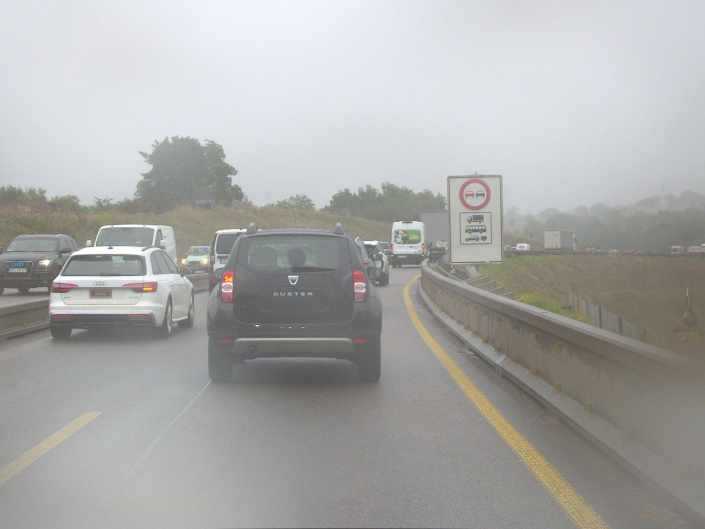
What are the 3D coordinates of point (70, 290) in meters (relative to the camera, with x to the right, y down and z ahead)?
(-4.13, 0.38, 22.07)

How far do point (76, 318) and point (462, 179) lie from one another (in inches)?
566

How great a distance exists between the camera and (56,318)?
21855 millimetres

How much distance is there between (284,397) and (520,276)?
65.2ft

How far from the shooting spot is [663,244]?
111 ft

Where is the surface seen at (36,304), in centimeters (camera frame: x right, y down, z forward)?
(-458, 57, 2183)

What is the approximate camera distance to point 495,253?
113 ft

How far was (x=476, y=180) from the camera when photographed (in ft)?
113

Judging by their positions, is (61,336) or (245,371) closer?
(245,371)

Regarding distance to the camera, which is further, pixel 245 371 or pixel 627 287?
pixel 627 287

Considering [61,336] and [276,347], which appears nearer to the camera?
[276,347]

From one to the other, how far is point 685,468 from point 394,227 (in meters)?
26.3

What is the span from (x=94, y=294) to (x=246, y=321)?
7.46 m

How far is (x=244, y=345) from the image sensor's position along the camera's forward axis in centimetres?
1498

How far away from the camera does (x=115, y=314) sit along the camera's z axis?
2184cm

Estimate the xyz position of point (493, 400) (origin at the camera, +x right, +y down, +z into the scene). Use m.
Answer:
(1.31, 1.25, 14.03)

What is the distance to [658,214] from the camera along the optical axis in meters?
33.8

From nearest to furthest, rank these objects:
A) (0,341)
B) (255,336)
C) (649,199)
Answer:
(255,336) < (0,341) < (649,199)

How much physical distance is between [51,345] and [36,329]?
342 millimetres

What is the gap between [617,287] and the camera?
33965 millimetres

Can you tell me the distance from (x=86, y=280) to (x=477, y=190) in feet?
46.8

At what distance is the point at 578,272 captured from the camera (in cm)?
3412

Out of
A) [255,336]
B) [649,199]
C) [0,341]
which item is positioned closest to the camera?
[255,336]
